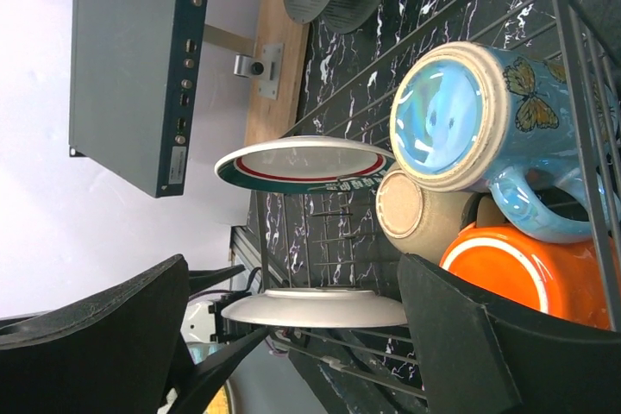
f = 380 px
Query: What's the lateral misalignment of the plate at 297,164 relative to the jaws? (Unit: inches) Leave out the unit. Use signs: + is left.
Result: -0.3
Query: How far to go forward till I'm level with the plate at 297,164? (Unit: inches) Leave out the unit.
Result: 9.3
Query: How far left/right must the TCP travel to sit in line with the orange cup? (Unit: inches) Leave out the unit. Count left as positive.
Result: -5.2
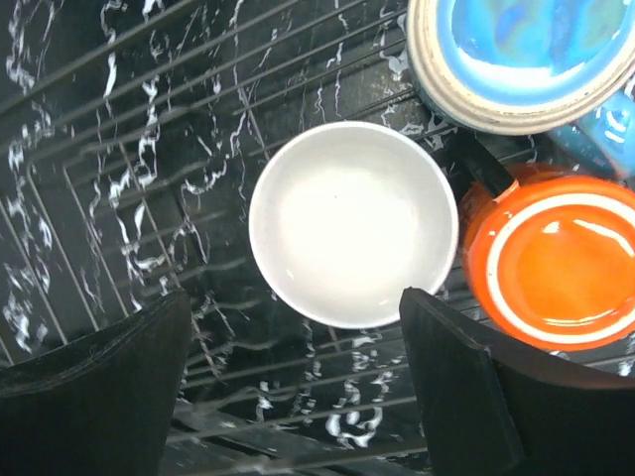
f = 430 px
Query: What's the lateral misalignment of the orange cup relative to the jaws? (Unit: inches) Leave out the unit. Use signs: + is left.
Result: -5.0
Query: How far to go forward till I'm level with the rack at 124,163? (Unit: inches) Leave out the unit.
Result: 7.9
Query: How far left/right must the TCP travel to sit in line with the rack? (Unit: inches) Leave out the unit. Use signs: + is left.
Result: +5.4
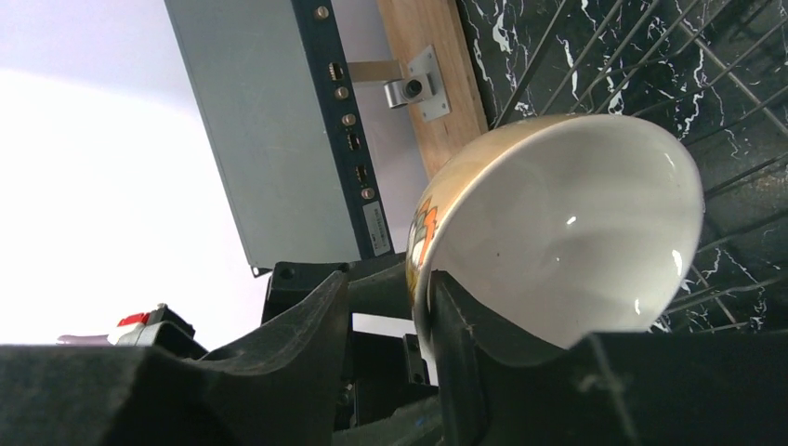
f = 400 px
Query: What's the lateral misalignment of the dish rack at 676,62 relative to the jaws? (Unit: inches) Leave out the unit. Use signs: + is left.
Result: -8.6
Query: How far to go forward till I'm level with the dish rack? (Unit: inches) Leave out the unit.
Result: 7.8
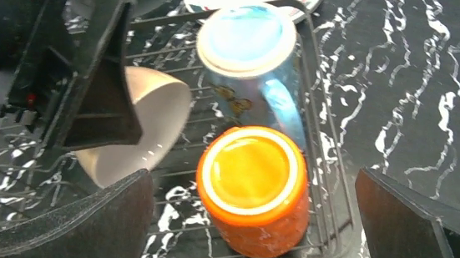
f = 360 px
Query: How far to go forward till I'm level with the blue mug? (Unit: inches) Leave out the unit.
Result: 6.2
